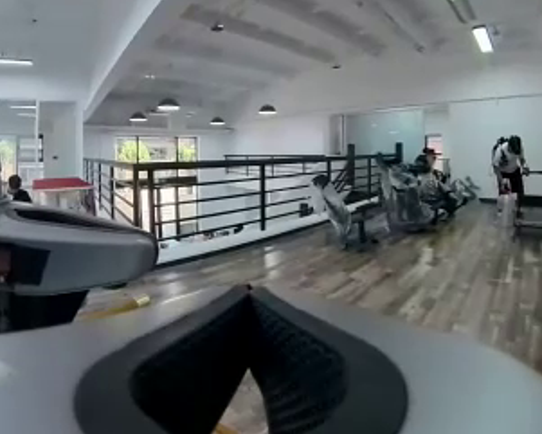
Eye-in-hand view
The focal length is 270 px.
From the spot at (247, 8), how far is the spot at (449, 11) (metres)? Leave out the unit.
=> 3.40
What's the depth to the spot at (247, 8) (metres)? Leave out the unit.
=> 3.61
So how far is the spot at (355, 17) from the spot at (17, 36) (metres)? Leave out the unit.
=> 6.96
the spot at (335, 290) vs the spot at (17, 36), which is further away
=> spot at (17, 36)
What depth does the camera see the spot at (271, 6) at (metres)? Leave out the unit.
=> 3.25
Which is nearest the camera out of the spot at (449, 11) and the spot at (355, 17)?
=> spot at (449, 11)
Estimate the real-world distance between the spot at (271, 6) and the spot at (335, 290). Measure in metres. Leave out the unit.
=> 3.86
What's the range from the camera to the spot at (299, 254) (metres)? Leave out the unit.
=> 2.95
